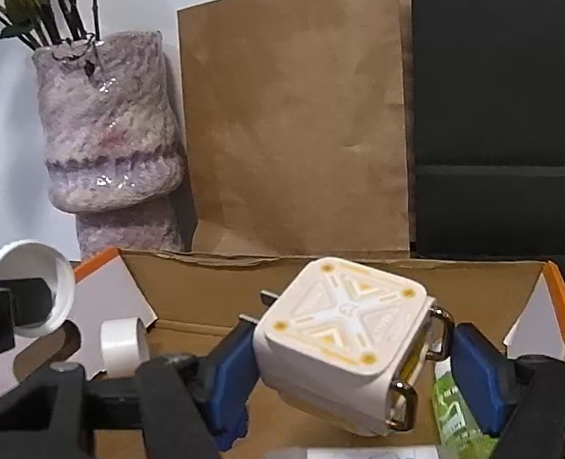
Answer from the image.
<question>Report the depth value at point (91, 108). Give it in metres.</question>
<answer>Approximately 0.410 m.</answer>
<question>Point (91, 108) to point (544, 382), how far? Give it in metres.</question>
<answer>Approximately 0.408 m.</answer>
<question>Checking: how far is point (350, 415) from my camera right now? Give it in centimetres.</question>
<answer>Approximately 12.9 cm.</answer>
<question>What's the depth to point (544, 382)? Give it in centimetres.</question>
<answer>Approximately 8.3 cm.</answer>
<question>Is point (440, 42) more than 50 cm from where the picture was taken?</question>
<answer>No.</answer>
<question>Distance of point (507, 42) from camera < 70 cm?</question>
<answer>Yes.</answer>
